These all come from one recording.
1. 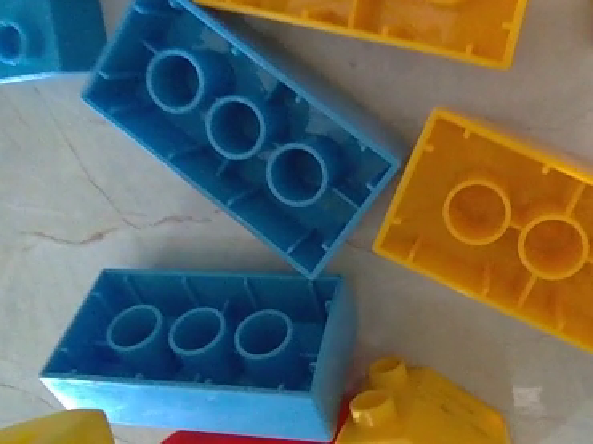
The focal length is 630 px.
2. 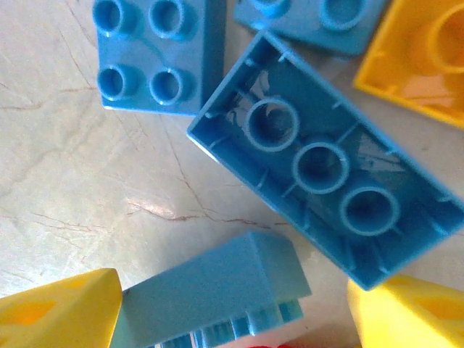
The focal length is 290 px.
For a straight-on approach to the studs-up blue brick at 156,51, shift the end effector 2.0 cm left and 6.9 cm up.
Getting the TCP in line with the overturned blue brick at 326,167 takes 2.6 cm right and 3.9 cm up.
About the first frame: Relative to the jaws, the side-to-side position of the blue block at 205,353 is 3.6 cm left.
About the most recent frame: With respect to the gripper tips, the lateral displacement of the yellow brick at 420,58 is 4.0 cm right.
